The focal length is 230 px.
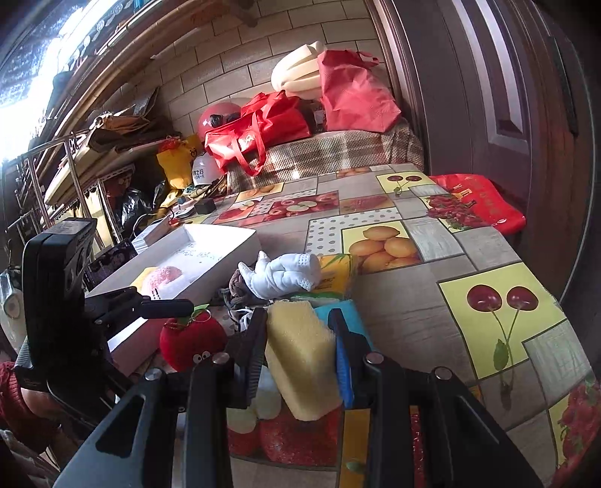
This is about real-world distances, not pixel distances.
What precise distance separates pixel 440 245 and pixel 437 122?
0.604m

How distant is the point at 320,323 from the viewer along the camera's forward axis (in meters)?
0.114

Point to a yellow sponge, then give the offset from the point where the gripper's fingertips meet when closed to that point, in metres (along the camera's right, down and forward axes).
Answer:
[301, 357], offset (0.001, 0.010, -0.032)

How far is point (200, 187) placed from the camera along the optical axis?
99.7 cm

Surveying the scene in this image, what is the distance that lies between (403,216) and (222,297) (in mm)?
304

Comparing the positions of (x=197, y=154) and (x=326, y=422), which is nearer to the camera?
(x=326, y=422)

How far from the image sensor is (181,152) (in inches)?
37.54

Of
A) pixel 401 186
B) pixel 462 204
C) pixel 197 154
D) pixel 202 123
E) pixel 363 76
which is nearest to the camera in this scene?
pixel 462 204

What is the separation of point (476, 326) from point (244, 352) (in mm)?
193

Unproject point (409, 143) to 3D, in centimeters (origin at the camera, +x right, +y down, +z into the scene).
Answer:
(36.7, -36.3, 63.2)

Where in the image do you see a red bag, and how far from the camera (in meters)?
(477,203), 0.501 meters

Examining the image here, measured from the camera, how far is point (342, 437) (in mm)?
118

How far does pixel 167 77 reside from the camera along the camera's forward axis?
918 millimetres

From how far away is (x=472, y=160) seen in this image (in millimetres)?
601

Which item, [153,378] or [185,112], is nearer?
[153,378]

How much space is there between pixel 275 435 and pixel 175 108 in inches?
59.84

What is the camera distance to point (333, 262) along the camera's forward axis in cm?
25.0

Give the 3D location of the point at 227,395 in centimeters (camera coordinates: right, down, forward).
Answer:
(-2.4, 4.8, 6.6)

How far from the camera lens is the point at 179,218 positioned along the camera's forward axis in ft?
2.376
